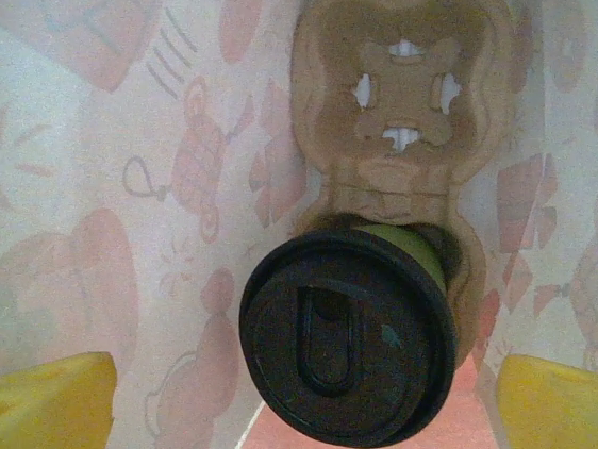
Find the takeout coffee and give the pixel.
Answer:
(347, 338)

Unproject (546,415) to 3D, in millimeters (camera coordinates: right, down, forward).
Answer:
(46, 35, 76)

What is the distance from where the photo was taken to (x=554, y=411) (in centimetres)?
7.3

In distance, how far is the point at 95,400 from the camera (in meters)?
0.087

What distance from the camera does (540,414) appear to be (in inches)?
3.08

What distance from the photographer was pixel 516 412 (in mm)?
87

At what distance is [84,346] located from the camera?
0.345 ft

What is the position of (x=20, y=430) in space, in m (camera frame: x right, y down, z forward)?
(-0.044, 0.032, 0.066)

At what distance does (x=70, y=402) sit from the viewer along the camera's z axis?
7.9cm

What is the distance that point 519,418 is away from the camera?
85 mm

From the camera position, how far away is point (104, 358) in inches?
3.57

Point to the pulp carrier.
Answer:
(403, 105)
